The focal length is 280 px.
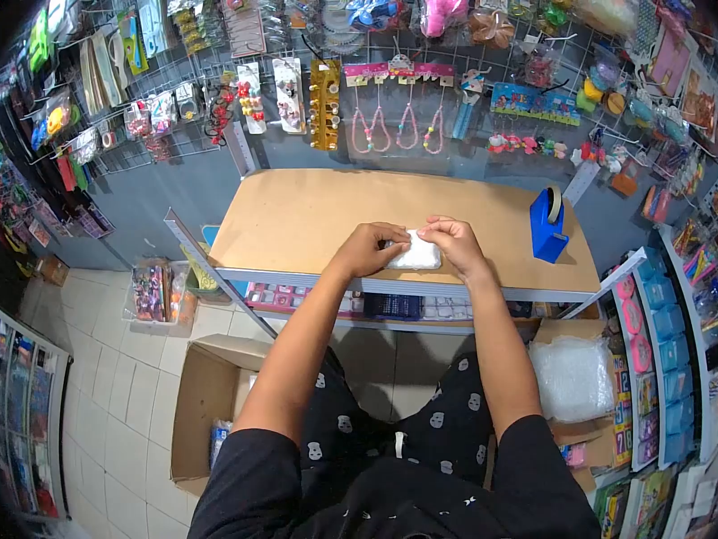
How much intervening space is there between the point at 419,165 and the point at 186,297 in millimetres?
1206

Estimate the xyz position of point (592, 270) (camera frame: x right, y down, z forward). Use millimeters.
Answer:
(535, 0, 468)

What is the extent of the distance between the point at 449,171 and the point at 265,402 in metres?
0.63

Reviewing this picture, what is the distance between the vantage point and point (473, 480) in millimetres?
365

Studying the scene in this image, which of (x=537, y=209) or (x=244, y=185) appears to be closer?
(x=537, y=209)

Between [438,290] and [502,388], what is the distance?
382 millimetres

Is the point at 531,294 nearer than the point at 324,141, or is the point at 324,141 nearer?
the point at 531,294

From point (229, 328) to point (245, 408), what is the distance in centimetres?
103.6

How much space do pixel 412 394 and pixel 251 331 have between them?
30.57 inches

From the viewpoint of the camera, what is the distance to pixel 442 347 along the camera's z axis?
3.509 ft

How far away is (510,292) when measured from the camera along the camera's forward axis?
1.673ft

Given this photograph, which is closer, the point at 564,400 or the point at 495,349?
the point at 495,349

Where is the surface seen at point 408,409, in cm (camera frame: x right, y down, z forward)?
(19.3, 55.8, 99.1)

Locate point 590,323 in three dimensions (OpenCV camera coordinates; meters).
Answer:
(0.969, 0.225, 0.842)

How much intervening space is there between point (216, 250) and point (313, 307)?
28.5 cm

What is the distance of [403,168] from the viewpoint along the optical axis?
64.9cm

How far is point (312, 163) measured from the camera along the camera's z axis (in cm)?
68.8

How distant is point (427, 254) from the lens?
0.49 meters

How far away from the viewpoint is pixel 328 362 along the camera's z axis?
65.5 cm

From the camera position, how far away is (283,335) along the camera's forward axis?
14.95 inches

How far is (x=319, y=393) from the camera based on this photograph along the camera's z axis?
0.58 meters

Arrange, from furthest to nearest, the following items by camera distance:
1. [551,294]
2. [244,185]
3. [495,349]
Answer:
[244,185] → [551,294] → [495,349]

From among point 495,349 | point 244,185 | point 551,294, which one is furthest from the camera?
point 244,185
